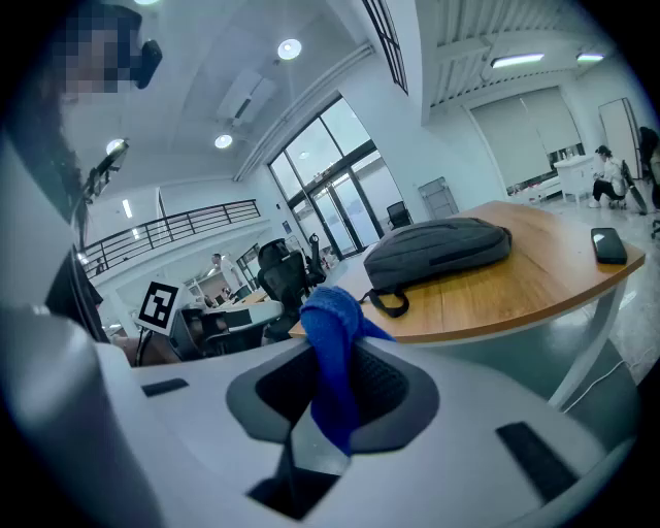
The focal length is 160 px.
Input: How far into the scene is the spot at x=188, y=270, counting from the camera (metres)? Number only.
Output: 4.51
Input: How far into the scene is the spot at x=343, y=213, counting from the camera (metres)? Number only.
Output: 4.74
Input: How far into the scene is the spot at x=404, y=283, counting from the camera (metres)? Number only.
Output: 0.45
